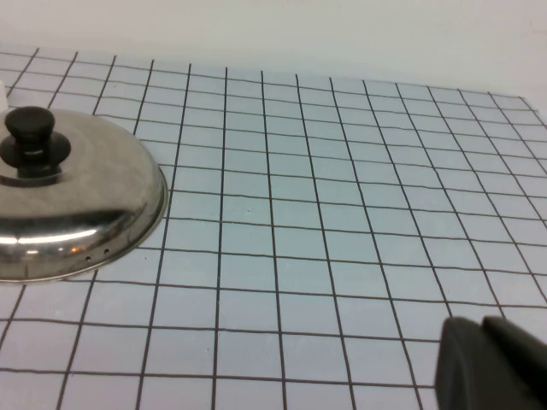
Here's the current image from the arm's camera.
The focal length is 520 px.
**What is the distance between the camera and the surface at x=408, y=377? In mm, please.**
395

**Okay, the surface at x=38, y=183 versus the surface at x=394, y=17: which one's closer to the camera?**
surface at x=38, y=183

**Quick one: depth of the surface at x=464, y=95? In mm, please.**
774

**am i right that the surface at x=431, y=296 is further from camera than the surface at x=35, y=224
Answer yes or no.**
Yes.

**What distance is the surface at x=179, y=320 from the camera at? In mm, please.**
398

